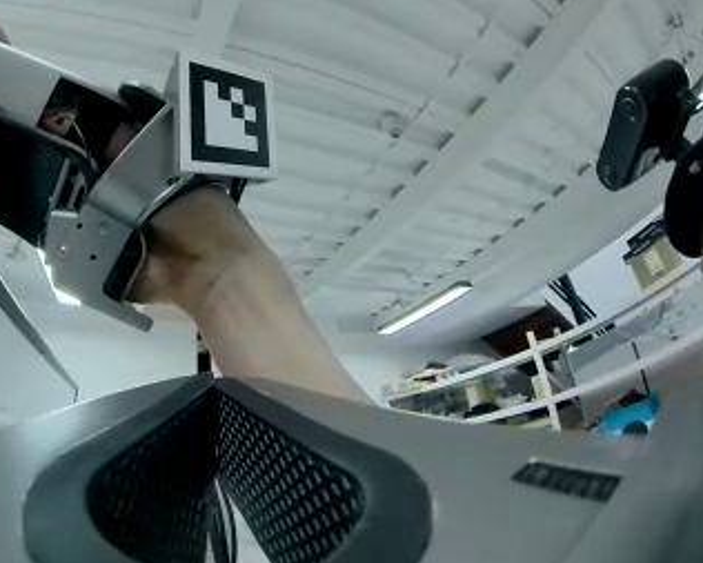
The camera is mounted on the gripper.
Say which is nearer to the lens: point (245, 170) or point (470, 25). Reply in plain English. Point (245, 170) is nearer.
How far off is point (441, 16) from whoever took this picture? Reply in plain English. I'd estimate 1.20 metres.
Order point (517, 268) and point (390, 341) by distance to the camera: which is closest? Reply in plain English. Closer: point (517, 268)
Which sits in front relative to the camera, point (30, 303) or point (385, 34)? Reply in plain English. Point (385, 34), by the look of it.
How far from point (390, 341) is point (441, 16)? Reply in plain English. ~4.09 metres
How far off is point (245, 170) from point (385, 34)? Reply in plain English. Close to 1.41 metres.
